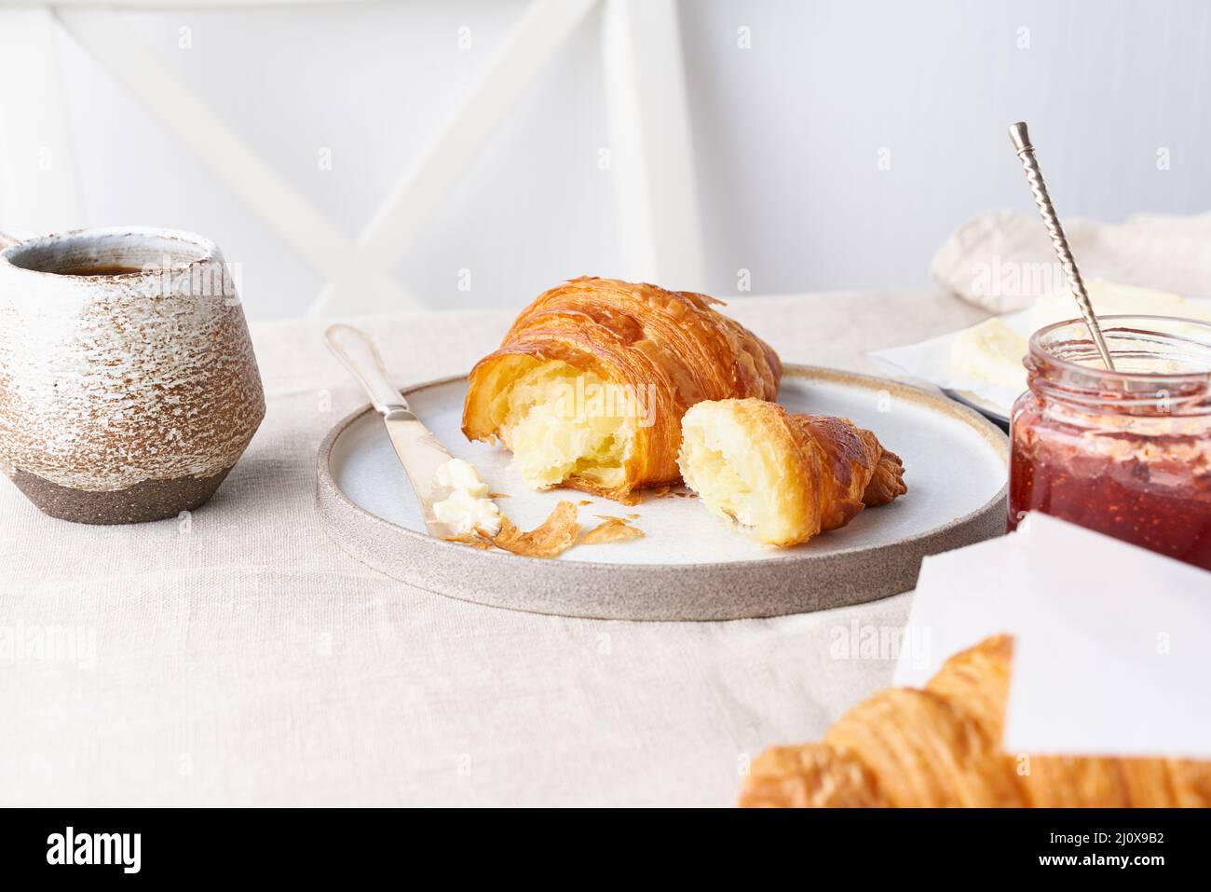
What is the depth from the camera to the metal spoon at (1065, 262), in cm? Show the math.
Opposite edges: (1015, 122), (1105, 366)
True size across the view ≈ 7.0 cm
Size in the image = sqrt((1105 - 1015)^2 + (366 - 122)^2) = 260 px
Focal length ≈ 2260 px
Depth = focal length * true size / size in the image = 2260 * 7.0 / 260 = 60.8 cm
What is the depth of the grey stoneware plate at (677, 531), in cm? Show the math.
Opposite edges: (316, 506), (1008, 488)
True size across the view ≈ 19.6 cm
Size in the image = sqrt((1008 - 316)^2 + (506 - 488)^2) = 692 px
Depth = focal length * true size / size in the image = 2260 * 19.6 / 692 = 64.0 cm
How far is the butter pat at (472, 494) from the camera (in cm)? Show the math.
Opposite edges: (457, 458), (457, 539)
True size across the view ≈ 2.4 cm
Size in the image = 539 - 458 = 81 px
Depth = focal length * true size / size in the image = 2260 * 2.4 / 81 = 67.0 cm
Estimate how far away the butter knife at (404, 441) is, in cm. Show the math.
Opposite edges: (331, 324), (448, 539)
True size across the view ≈ 7.9 cm
Size in the image = sqrt((448 - 331)^2 + (539 - 324)^2) = 245 px
Depth = focal length * true size / size in the image = 2260 * 7.9 / 245 = 72.9 cm
